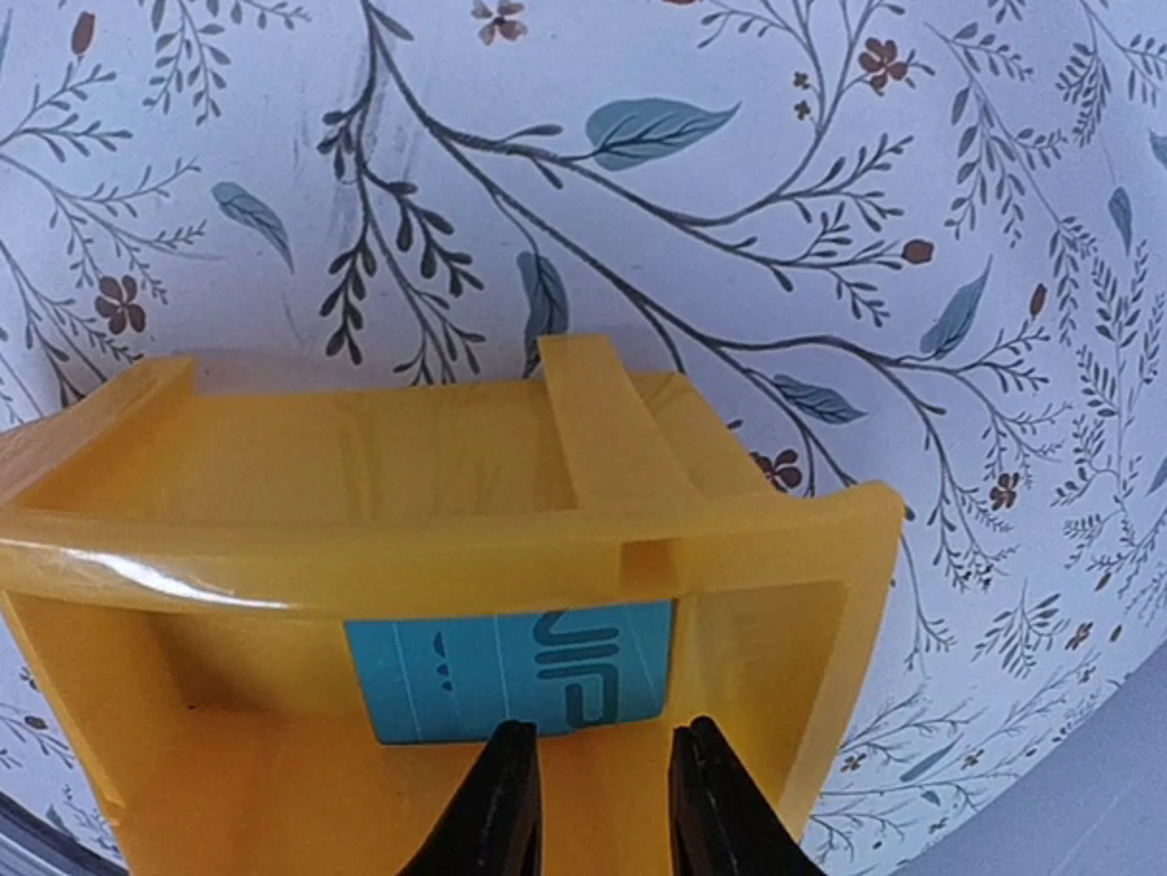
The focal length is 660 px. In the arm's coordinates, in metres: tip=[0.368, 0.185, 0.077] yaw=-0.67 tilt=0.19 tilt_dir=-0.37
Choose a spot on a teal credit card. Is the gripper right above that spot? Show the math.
Teal credit card: at (565, 672)
Spot straight below the gripper: (549, 521)
Gap right in the image: about 0.000 m
Gap up in the image: about -0.033 m
Image right, in the arm's axes = (cos(yaw), sin(yaw)) = (cos(-0.67), sin(-0.67)) = (0.784, -0.621)
Image up, in the arm's axes = (-sin(yaw), cos(yaw)) = (0.621, 0.784)
Move = gap right * image right + gap up * image up = 0.000 * (0.784, -0.621) + (-0.033) * (0.621, 0.784) = (-0.020, -0.026) m
Goal = tip + move = (0.368, 0.185) + (-0.020, -0.026) = (0.348, 0.159) m
Length of the move = sqrt((-0.020)^2 + (-0.026)^2) = 0.033 m
Lined up (within 0.02 m)? 0.033 >= 0.02, so no
